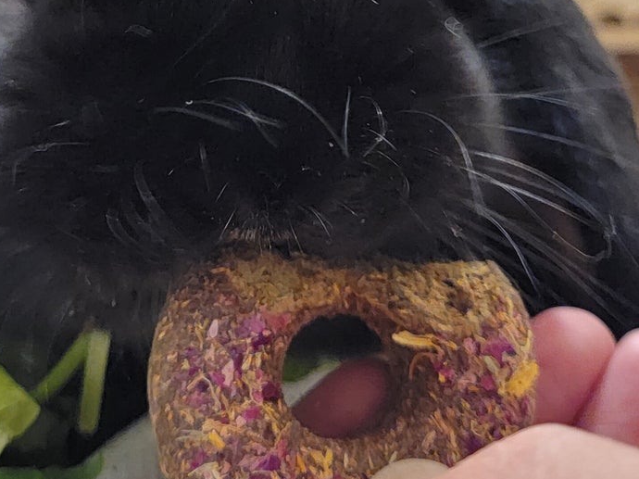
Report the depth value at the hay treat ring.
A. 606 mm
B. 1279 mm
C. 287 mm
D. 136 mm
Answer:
C.
